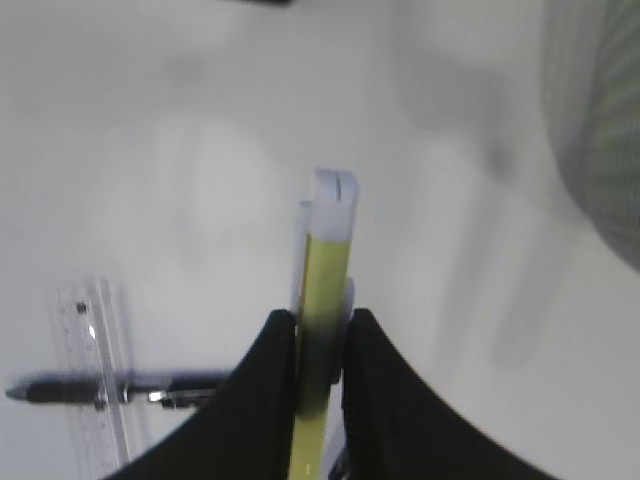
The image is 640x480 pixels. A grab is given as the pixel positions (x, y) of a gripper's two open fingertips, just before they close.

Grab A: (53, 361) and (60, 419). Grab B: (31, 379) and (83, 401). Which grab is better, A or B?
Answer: A

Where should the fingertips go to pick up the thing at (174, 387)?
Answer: [[164, 355], [177, 427]]

